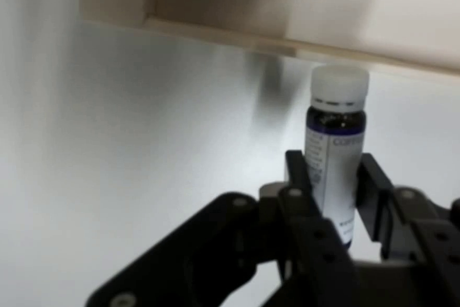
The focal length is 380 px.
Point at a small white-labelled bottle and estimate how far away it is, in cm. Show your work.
Location: (339, 82)
Opposite edges: (304, 151), (360, 158)
Size in the image = √((360 − 304)² + (158 − 151)²) = 56 px
True size ≈ 2.3 cm
Depth = focal length × true size / size in the image = 380 × 2.3 / 56 = 15.6 cm
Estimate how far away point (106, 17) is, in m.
0.205
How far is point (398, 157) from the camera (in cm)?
27.5
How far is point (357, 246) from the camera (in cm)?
29.5
